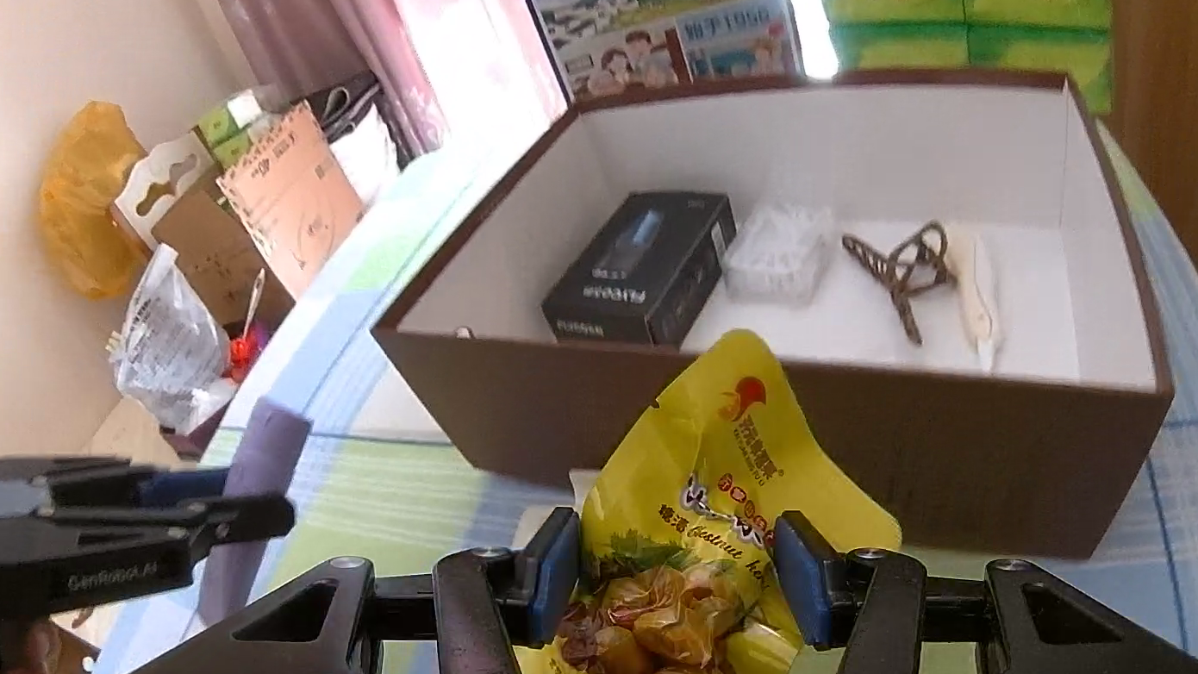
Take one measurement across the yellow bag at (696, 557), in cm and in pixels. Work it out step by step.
Real span ≈ 5.7 cm
Edges: (597, 479), (800, 639)
Span in the image = √((800 - 597)² + (639 - 479)²) = 258 px
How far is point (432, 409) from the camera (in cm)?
33.8
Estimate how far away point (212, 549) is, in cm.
18.8
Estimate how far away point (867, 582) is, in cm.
9.5
